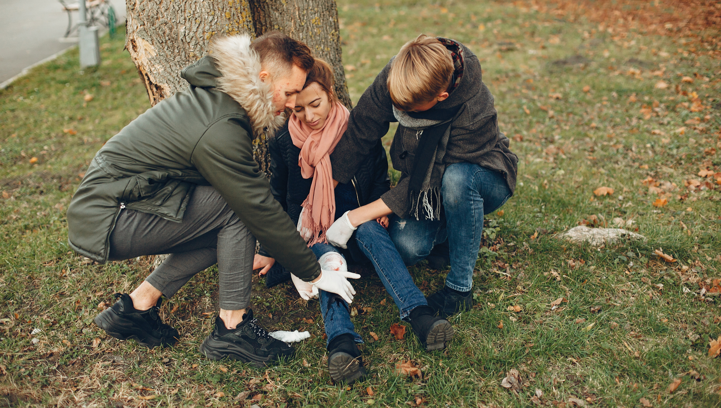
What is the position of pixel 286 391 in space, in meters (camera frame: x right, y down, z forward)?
(-0.36, 0.93, 2.18)

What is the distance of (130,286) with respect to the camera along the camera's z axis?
9.44ft

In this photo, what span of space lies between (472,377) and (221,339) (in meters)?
1.30

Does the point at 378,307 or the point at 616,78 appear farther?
the point at 616,78

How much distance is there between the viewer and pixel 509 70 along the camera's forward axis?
21.8 ft

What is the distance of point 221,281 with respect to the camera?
224 centimetres

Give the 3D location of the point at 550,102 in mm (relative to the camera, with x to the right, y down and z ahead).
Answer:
(2412, -1291, 5594)

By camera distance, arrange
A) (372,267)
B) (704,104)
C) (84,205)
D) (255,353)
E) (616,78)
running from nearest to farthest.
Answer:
(84,205), (255,353), (372,267), (704,104), (616,78)

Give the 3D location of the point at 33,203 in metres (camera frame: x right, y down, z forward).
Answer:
(-2.81, 0.00, 3.79)

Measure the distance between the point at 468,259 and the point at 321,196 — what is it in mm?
946

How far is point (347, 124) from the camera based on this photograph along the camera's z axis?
2709 mm

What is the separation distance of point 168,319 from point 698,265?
132 inches

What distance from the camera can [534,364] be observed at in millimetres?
2252

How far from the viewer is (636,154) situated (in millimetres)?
4344

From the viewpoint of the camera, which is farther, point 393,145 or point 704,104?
point 704,104

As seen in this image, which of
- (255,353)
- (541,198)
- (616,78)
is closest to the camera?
(255,353)

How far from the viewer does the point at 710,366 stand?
215 cm

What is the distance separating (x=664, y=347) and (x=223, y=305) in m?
2.30

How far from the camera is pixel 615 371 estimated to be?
7.18 feet

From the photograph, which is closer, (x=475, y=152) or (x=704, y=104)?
(x=475, y=152)

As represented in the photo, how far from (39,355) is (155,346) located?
1.99ft

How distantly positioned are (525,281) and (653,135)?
9.88 ft

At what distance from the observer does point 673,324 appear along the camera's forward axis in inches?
96.0
